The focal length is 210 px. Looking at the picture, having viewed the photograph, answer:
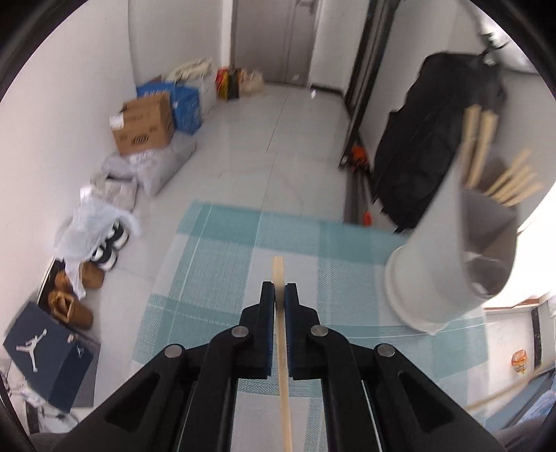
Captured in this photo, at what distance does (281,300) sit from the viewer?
0.109 m

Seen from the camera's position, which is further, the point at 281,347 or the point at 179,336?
the point at 179,336

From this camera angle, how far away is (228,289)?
0.192 m

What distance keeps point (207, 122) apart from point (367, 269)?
1354 mm

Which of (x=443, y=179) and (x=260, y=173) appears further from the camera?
(x=260, y=173)

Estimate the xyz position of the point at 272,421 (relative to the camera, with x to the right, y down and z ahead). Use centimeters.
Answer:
(-0.4, 14.9, 12.5)

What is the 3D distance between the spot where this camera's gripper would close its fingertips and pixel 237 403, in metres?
0.104

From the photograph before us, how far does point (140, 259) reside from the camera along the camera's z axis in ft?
2.034

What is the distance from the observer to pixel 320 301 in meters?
0.195

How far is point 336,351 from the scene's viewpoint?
0.218ft

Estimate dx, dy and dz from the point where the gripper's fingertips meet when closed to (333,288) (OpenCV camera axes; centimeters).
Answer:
(5.6, 1.6, 7.4)

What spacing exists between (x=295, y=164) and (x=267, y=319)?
982 mm

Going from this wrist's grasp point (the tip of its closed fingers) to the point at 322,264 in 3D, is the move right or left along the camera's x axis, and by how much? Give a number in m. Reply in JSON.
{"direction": "right", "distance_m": 0.047}

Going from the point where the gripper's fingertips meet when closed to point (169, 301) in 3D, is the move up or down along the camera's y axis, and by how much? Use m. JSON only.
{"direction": "down", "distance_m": 0.025}

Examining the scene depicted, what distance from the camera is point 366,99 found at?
2.246ft

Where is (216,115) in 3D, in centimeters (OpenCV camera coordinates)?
(-41.4, -82.3, 124.1)

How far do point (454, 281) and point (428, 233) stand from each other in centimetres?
4.7

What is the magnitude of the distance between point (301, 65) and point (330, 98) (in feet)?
1.566

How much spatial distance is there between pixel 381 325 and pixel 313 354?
0.153 meters

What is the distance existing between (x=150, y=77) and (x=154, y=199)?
0.790 meters

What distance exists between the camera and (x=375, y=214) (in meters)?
0.776

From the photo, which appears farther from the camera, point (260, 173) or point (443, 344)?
point (260, 173)

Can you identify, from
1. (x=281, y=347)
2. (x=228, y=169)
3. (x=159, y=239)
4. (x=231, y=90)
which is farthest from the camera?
(x=231, y=90)

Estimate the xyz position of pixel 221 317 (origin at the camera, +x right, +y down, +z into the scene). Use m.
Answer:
(-0.050, 0.070, 0.175)

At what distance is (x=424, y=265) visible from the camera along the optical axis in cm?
15.1

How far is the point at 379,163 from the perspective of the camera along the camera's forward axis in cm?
50.3

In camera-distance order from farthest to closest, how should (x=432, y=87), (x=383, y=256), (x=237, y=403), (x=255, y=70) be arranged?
(x=255, y=70), (x=432, y=87), (x=383, y=256), (x=237, y=403)
